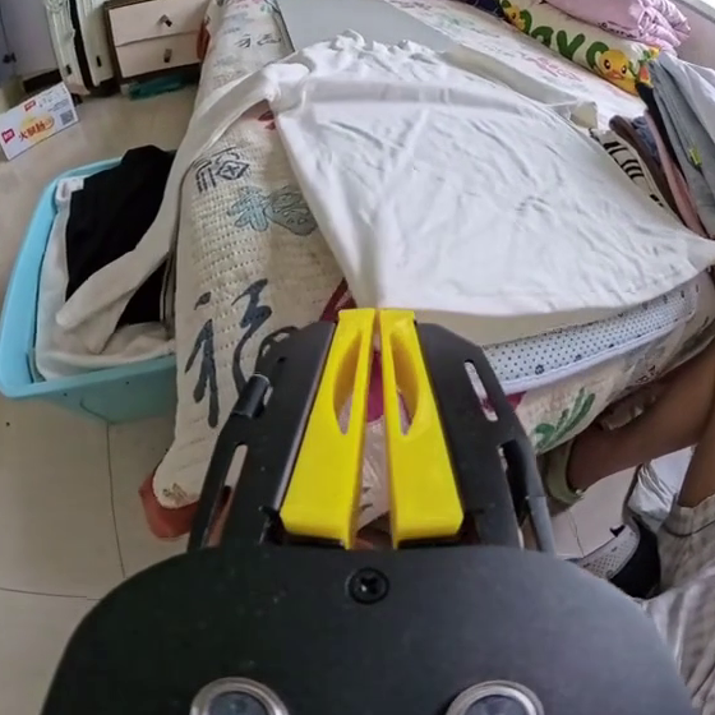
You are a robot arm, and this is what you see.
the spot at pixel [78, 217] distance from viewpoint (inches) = 20.7
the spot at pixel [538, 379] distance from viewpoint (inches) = 10.5
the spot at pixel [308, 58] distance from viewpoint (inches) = 18.0
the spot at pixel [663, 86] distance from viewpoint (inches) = 14.7
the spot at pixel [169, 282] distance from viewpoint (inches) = 20.3
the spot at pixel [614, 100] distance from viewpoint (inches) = 28.6
